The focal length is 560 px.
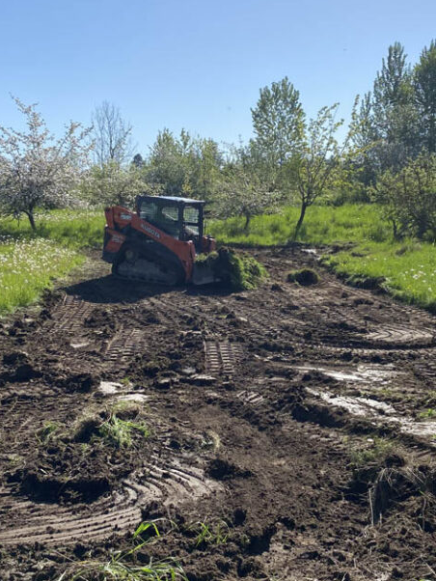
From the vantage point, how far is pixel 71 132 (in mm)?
23948

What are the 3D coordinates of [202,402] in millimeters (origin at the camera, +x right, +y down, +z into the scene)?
(-170, 1248, 6429)

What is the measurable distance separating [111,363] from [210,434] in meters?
2.78

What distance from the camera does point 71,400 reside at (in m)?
6.40

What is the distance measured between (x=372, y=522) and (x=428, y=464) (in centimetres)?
88

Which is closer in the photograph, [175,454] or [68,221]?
[175,454]

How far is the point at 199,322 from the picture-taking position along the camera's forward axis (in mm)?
9990

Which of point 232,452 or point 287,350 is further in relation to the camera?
point 287,350

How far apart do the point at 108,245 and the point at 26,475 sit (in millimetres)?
9275

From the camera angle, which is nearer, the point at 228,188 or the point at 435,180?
the point at 435,180

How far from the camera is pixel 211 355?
819cm

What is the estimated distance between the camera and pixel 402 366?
7.42 metres

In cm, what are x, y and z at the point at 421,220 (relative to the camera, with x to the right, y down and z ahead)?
(708, -245, 1908)

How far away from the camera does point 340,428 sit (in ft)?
18.5

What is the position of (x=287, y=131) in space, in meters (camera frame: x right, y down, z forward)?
(4.45, -10.10, 34.90)

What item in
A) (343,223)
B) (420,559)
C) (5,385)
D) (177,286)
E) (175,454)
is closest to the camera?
(420,559)

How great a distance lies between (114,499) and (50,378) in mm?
3011

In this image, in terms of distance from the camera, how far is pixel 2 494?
4.47 meters

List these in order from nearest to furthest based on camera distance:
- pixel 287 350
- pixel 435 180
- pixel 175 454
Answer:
pixel 175 454, pixel 287 350, pixel 435 180

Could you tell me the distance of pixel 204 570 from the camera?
3458 millimetres

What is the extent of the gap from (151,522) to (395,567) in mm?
1581

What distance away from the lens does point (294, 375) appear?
727 cm

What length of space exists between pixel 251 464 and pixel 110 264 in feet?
38.9
